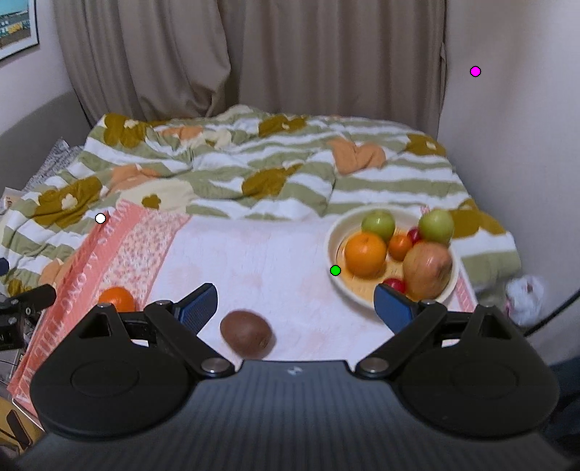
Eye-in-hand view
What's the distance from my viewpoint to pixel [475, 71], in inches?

31.5 inches.

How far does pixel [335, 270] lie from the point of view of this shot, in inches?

13.5 inches.

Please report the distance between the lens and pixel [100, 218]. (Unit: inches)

17.4 inches.

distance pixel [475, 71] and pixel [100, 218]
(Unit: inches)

53.3 inches.

